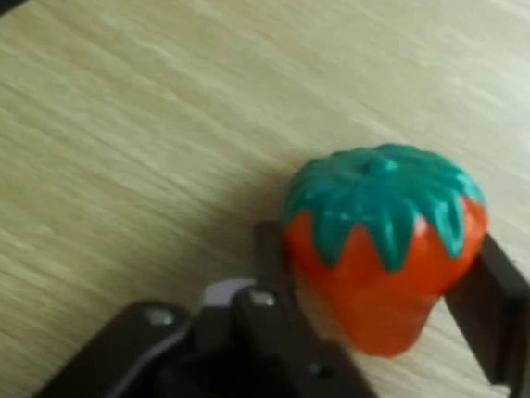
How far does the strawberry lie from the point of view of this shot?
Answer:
Somewhere near 13.8 cm.
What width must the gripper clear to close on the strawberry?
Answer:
4.2 cm, roughly.
